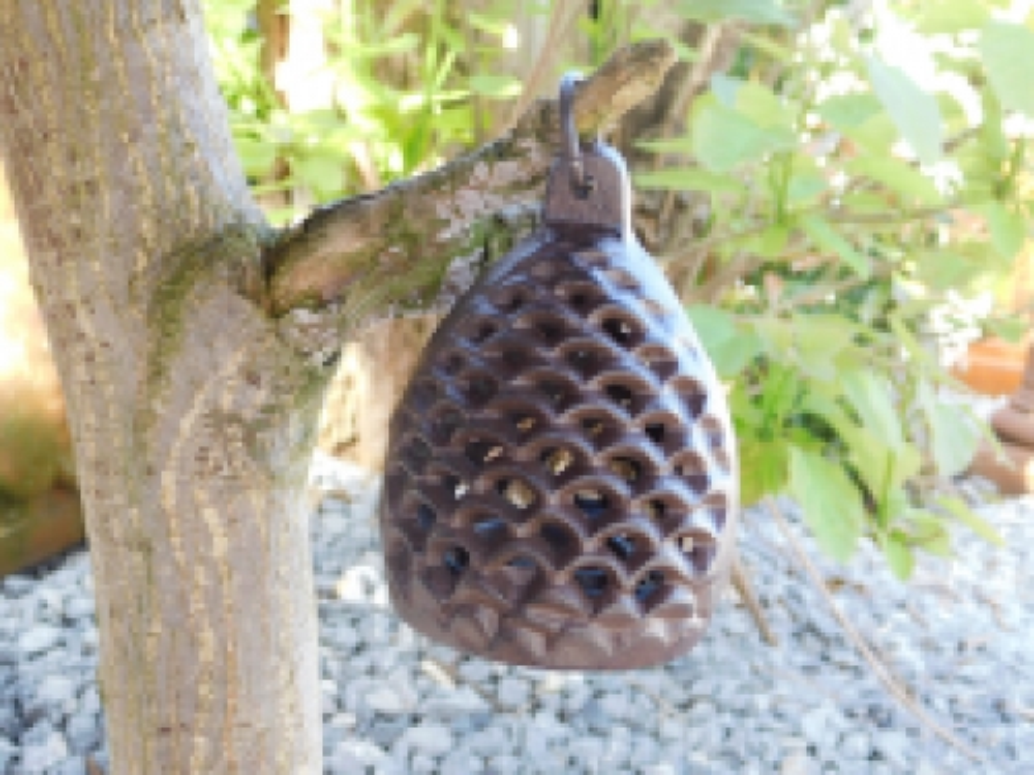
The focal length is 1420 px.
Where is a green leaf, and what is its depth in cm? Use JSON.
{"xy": [828, 503], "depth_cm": 67.4}
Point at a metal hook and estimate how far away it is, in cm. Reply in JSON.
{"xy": [571, 133], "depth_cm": 44.1}
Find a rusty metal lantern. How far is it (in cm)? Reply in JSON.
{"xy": [563, 449], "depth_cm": 43.2}
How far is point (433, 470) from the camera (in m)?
0.45
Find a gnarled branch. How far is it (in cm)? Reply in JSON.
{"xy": [435, 215], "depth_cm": 48.7}
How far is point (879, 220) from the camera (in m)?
0.75
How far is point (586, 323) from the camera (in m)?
0.43
